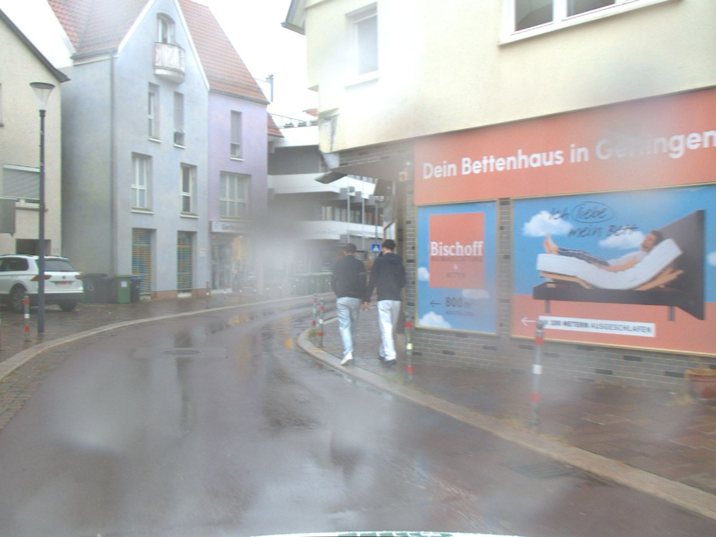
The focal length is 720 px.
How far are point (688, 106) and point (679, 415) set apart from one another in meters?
3.43

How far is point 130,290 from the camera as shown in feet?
89.2

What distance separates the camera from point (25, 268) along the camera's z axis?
2140 cm

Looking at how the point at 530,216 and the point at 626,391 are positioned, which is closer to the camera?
the point at 626,391

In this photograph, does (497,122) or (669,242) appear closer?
(669,242)

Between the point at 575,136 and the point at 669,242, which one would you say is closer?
the point at 669,242

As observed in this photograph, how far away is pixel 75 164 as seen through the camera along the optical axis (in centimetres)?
2885

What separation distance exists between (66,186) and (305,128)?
29.3 metres

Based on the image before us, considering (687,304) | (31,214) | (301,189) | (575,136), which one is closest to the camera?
(687,304)

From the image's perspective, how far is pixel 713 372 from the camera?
296 inches

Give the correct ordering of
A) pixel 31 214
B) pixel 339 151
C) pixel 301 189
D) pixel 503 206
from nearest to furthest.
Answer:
1. pixel 503 206
2. pixel 339 151
3. pixel 31 214
4. pixel 301 189

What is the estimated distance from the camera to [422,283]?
37.0ft

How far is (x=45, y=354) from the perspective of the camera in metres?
11.9

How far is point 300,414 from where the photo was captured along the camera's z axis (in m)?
7.35

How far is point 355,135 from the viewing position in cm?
1217

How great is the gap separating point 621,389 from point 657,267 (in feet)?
4.77

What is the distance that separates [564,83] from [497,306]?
304 centimetres

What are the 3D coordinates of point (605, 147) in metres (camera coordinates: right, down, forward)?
(3.05, -1.43, 8.91)

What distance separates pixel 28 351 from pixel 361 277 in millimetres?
5678

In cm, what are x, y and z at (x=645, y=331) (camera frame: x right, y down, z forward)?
(343, 72, 864)

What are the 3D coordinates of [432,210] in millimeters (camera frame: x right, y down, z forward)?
(1152, -841, 11126)

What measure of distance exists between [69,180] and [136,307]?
26.2 feet

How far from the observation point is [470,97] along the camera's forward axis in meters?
10.3
